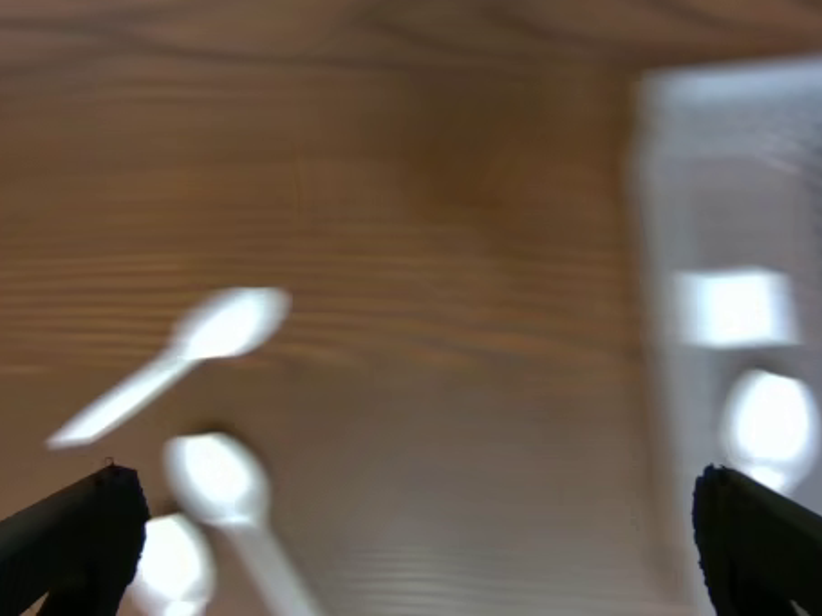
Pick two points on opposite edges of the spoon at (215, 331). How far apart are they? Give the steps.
Physical size ≈ 15.6 cm
Opposite edges: (89, 405), (285, 292)
Size in the image = √((285 - 89)² + (405 - 292)²) = 226 px
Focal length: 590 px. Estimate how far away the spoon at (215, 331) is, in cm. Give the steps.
Depth = focal length · physical size / size in the image = 590 · 15.6 / 226 = 40.7 cm
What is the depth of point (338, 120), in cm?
41.1
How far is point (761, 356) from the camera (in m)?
0.358
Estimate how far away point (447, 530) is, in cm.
36.3
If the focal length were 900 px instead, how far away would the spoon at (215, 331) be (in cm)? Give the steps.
Depth = focal length · physical size / size in the image = 900 · 15.6 / 226 = 62.1 cm
